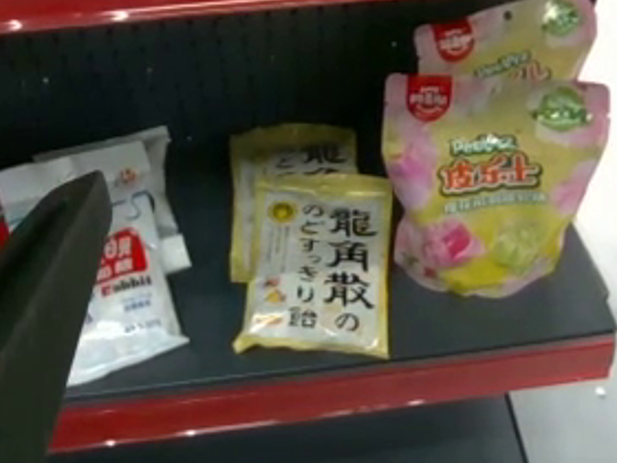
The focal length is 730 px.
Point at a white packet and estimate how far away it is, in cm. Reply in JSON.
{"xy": [150, 137], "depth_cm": 74.9}
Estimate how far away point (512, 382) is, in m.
0.647
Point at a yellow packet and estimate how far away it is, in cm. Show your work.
Pixel: (318, 287)
Edges: (256, 261), (385, 267)
Apparent size = sqrt((385 - 256)**2 + (267 - 261)**2) = 129 px
Actual size ~ 11.8 cm
Distance = focal length * actual size / apparent size = 730 * 11.8 / 129 = 66.8 cm
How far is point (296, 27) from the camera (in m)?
0.705
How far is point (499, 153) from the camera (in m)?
0.567
